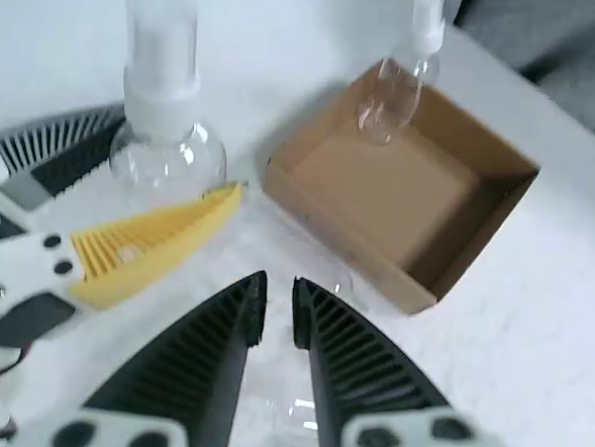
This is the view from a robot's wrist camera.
the cardboard box at column 376, row 189 camera depth ... 39.4 cm.
pixel column 351, row 157 range from camera ... 40.6 cm.
Euclidean distance the cardboard box at column 376, row 189 to pixel column 543, row 114 ... 20.4 cm.
nearer to lens (pixel column 516, row 282 / pixel column 333, row 93) ... Pixel column 516, row 282.
distance camera to pixel column 543, row 114 ... 45.4 cm.
